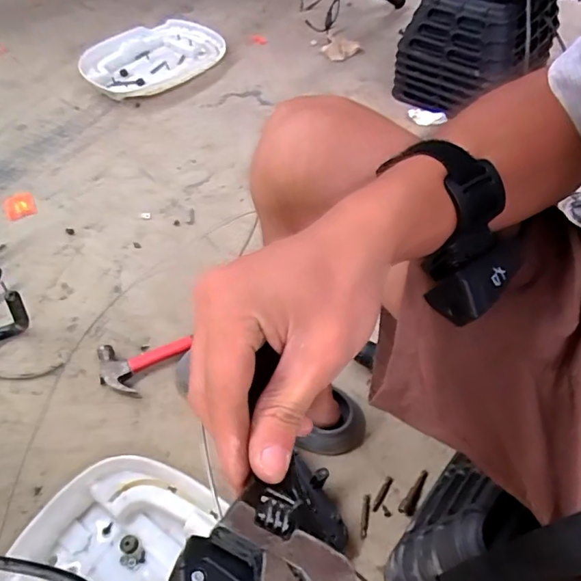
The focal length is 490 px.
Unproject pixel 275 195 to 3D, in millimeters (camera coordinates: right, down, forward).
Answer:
(-12, -72, 368)

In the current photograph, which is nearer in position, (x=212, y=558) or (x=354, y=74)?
(x=212, y=558)

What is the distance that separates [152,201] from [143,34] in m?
0.64

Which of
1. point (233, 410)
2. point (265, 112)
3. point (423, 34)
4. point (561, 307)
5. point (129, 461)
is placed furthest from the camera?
point (265, 112)

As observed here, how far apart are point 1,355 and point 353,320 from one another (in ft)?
2.44

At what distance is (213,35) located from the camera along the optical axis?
1348 mm

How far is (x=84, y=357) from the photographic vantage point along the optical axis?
2.523 feet

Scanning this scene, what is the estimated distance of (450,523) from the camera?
1.461 ft

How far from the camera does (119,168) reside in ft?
3.40

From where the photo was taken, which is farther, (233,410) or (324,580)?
(233,410)

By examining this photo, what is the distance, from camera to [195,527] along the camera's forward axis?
58.3 cm

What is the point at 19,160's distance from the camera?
3.492ft

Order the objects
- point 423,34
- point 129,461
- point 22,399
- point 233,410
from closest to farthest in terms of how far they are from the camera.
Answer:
1. point 233,410
2. point 129,461
3. point 22,399
4. point 423,34

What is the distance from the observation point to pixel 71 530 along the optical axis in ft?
2.00

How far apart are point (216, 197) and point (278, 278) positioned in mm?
814

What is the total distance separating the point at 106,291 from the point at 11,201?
323 mm

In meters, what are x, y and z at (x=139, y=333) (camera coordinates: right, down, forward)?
(-0.247, 0.071, 0.792)

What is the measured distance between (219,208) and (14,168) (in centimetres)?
47.4

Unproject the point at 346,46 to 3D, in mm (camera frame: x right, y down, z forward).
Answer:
(149, -645, 1283)

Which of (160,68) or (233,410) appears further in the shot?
(160,68)

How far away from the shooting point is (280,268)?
0.673 ft

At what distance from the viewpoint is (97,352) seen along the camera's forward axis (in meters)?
0.77

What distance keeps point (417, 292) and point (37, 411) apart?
623mm
